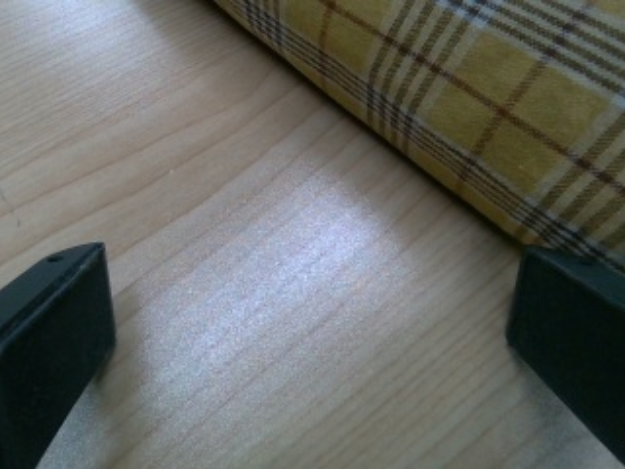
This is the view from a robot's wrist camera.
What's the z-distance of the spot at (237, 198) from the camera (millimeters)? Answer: 125 millimeters
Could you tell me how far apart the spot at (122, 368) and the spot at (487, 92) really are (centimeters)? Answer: 11 centimeters
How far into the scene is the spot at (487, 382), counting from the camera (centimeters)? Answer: 11 centimeters
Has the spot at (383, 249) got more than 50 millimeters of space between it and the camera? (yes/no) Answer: yes
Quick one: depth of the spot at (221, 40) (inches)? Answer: 6 inches
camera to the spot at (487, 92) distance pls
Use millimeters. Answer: 101 millimeters
